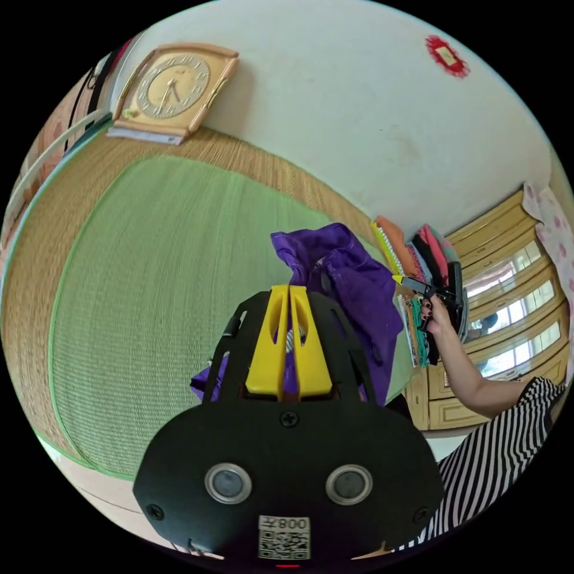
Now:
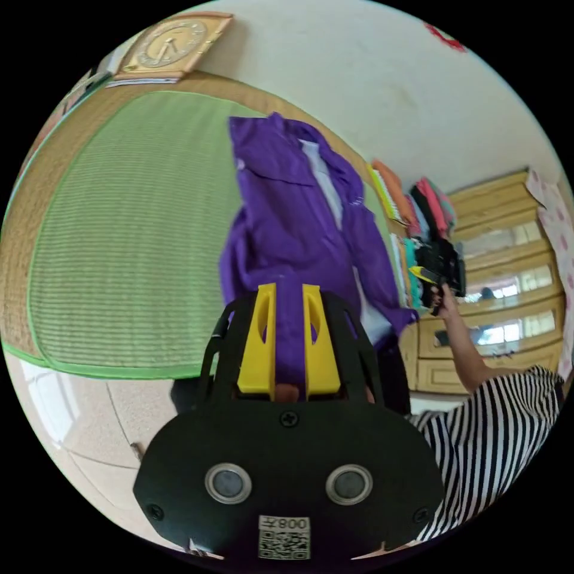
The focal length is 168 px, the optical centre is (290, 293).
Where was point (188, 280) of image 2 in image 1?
hidden
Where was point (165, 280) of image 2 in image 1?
hidden
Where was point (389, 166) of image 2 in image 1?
[392, 220]
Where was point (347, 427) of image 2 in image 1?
on the gripper
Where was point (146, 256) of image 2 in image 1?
[180, 392]
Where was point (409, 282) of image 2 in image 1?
[416, 343]
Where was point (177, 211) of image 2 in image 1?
[201, 343]
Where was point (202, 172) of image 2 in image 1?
[219, 289]
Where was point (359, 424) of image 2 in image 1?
on the gripper
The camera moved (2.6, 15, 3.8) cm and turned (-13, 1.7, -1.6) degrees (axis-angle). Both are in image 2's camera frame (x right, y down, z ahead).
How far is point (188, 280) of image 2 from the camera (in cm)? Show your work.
Match in image 1: hidden, so can't triangulate
Estimated depth: about 21.7 cm
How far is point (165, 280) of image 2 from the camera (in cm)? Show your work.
Match in image 1: hidden, so can't triangulate
Estimated depth: about 19.7 cm
